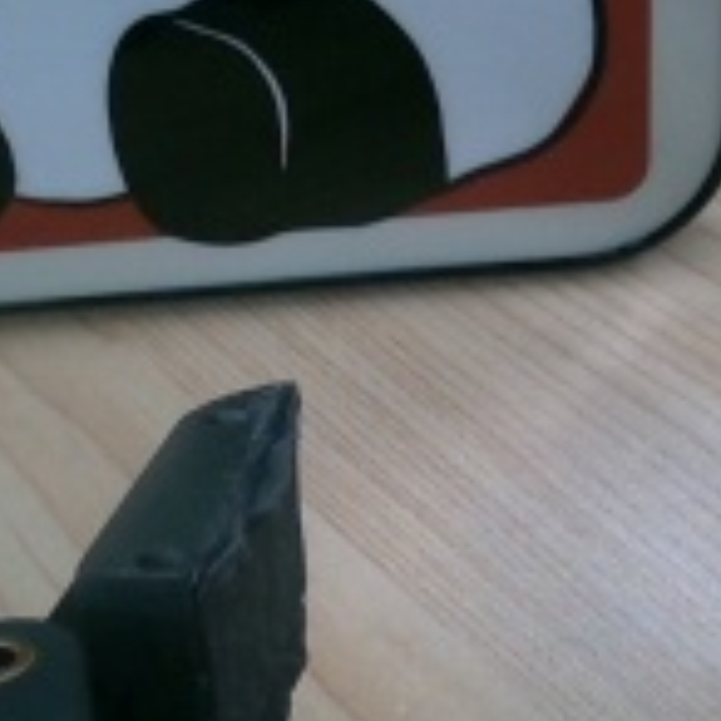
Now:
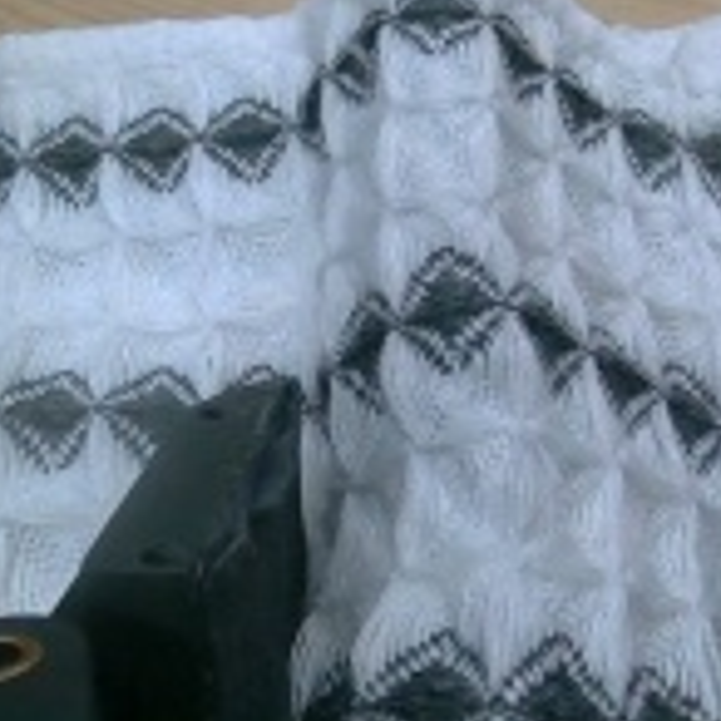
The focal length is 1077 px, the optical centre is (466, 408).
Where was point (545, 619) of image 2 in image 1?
out of view
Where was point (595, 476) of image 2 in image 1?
out of view
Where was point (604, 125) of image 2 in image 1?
out of view
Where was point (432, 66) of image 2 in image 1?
out of view
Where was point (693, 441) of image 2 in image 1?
out of view
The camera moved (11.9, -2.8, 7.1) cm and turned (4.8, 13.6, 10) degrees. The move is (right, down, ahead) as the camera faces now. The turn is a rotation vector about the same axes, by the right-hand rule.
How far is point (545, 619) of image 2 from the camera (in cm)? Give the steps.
Match in image 1: out of view, so can't triangulate
Depth by eye ≈ 7.6 cm
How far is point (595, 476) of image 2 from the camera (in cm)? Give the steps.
Match in image 1: out of view, so can't triangulate
Depth by eye ≈ 8.3 cm
